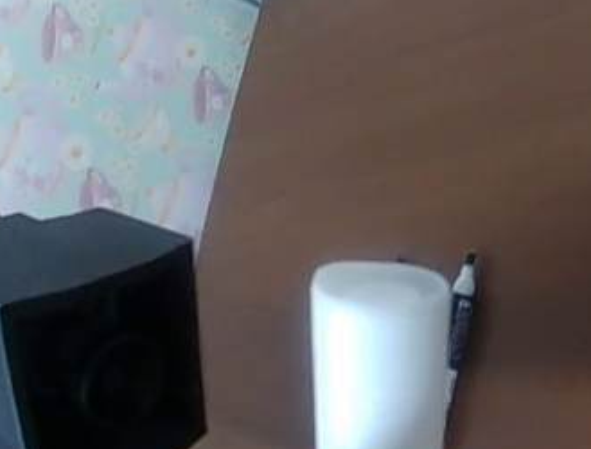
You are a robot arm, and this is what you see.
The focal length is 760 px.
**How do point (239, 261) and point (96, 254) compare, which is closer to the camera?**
point (96, 254)

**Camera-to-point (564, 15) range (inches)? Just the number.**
17.2

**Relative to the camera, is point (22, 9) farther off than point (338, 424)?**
Yes.

